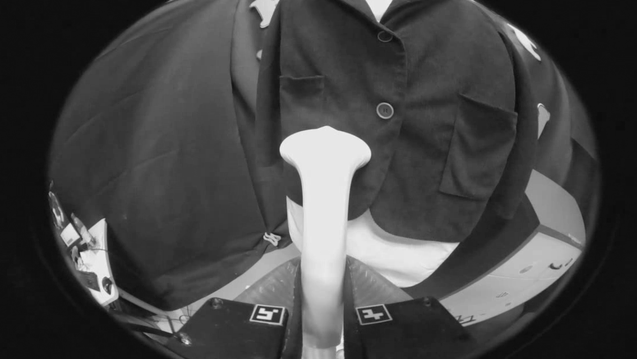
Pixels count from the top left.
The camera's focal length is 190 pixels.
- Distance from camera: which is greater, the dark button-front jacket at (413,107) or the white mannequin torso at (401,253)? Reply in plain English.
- The white mannequin torso is the farther one.
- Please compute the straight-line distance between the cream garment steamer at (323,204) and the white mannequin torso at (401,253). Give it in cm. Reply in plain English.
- The distance is about 25.3cm.
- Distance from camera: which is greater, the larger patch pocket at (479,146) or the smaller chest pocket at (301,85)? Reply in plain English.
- I'd go with the smaller chest pocket.
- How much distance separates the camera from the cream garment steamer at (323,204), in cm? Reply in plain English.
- 13.3cm, roughly.
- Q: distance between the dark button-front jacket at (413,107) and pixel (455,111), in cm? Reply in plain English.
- Roughly 5.5cm.
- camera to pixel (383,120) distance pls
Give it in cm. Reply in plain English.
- Pixel (383,120) sits about 21.0cm away.
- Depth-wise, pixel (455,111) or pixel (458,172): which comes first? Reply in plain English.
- Should be pixel (455,111).
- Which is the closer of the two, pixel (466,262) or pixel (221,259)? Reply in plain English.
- Pixel (466,262) is in front.
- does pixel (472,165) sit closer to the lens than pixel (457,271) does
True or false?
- true
